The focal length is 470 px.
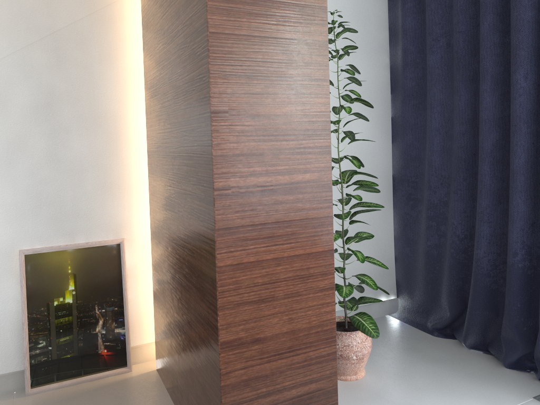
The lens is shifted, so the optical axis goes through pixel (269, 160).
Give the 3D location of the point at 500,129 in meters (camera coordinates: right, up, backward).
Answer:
(1.20, 0.16, -2.42)

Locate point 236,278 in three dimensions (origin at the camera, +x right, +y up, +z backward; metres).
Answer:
(-0.11, -0.39, -1.54)

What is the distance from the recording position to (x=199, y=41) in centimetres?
156

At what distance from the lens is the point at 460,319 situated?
274cm

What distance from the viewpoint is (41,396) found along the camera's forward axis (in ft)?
7.35

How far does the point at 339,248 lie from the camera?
9.75 feet

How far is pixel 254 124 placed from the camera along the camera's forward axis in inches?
61.3

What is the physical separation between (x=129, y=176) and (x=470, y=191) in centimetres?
188

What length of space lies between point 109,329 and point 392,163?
200cm

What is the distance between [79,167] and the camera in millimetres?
2405

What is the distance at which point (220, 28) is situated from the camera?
1.50m

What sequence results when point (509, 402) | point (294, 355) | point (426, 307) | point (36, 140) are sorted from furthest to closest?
point (426, 307)
point (36, 140)
point (509, 402)
point (294, 355)

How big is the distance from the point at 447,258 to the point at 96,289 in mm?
1967

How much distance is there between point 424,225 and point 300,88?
1645 millimetres

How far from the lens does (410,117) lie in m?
2.96

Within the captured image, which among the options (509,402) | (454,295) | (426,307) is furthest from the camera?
(426,307)

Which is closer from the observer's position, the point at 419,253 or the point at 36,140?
the point at 36,140

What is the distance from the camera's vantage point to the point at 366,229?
3063 millimetres

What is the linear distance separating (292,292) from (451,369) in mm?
1279

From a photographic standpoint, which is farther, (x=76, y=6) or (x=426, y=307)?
(x=426, y=307)

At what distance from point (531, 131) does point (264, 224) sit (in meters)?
1.49

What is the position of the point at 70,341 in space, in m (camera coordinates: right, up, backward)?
(-1.01, -0.91, -2.35)

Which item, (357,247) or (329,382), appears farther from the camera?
(357,247)
